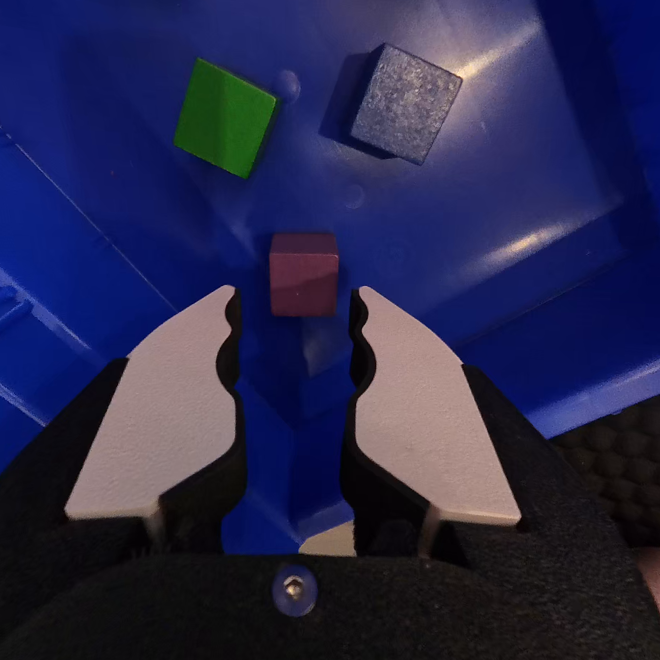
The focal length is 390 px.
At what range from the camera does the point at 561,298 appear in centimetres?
17.4

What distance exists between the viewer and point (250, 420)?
0.596ft

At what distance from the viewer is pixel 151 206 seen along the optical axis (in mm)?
147

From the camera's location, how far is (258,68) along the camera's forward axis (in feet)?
0.417

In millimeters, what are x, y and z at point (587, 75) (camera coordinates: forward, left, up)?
(135, -85, 85)

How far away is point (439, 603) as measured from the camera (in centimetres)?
5.1

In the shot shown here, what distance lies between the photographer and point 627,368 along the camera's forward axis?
5.56 inches

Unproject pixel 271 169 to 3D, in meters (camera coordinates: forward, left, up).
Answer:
(0.143, 0.023, 0.061)

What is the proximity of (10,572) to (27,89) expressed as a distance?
0.497 ft

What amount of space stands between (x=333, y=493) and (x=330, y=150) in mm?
138

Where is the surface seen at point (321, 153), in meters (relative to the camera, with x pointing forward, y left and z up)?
(0.142, 0.004, 0.065)

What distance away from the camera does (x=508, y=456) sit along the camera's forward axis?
0.249 ft

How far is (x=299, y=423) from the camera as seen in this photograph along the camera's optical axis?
8.18 inches

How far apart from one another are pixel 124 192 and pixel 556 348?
0.585 ft

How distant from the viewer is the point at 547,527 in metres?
0.065
